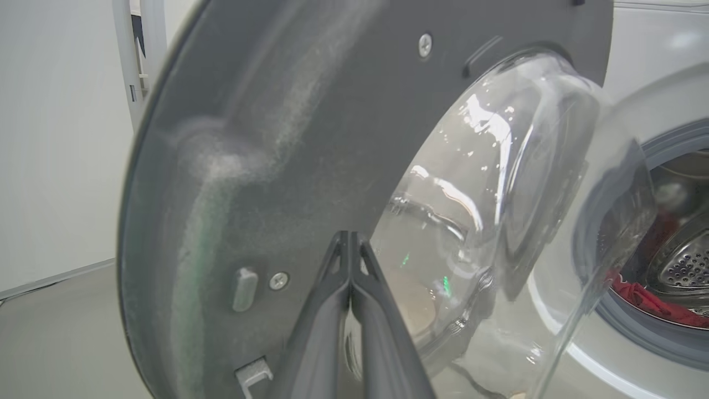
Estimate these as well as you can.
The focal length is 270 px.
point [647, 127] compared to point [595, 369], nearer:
Point [647, 127].
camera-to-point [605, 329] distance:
0.37 metres.
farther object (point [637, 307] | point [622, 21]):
Point [637, 307].
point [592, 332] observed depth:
0.38 metres.
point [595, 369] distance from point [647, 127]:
0.35 metres.
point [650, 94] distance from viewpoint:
0.28 metres.
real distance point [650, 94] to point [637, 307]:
0.29 metres.
